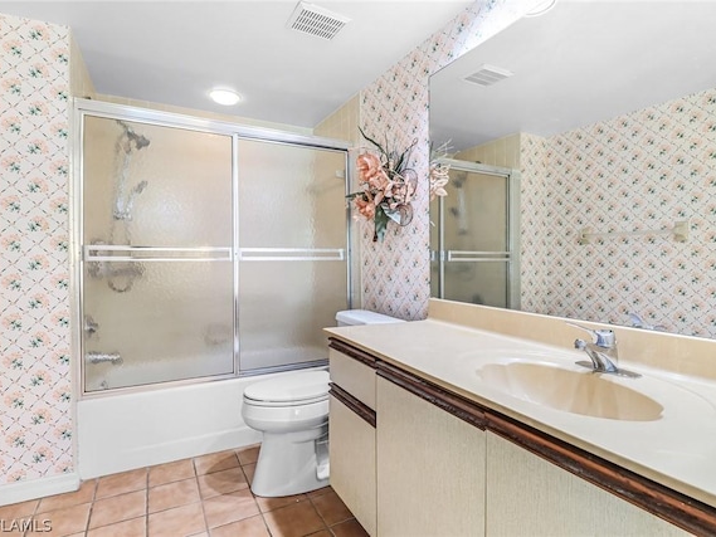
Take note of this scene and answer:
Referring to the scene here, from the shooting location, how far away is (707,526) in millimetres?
489

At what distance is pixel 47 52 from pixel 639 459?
8.44ft

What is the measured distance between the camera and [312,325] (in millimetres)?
2566

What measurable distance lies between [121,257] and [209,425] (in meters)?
1.04

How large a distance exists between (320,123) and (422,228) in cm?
164

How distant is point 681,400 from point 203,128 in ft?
7.77

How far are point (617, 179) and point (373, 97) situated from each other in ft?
5.27

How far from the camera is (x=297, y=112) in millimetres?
2958

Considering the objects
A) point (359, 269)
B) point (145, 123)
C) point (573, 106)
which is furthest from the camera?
point (359, 269)

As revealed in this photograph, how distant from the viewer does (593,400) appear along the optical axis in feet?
3.27

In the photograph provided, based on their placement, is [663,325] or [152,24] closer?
[663,325]

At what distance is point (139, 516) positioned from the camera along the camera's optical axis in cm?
167

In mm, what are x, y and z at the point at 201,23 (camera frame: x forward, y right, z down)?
(1856, -733, -1156)

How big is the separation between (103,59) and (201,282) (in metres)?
1.34

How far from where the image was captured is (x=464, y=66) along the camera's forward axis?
1.71m

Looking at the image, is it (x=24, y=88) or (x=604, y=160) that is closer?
(x=604, y=160)

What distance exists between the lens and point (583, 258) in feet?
4.21

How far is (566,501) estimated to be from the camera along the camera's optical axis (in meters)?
0.67

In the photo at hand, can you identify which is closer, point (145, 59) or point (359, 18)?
point (359, 18)

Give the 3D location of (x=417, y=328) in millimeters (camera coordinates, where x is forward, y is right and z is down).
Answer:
(1659, 253, 257)

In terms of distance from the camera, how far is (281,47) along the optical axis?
2.05m

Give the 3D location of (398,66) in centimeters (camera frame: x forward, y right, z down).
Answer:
(217, 23, -112)

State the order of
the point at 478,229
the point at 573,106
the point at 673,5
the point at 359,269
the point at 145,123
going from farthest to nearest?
1. the point at 359,269
2. the point at 145,123
3. the point at 478,229
4. the point at 573,106
5. the point at 673,5
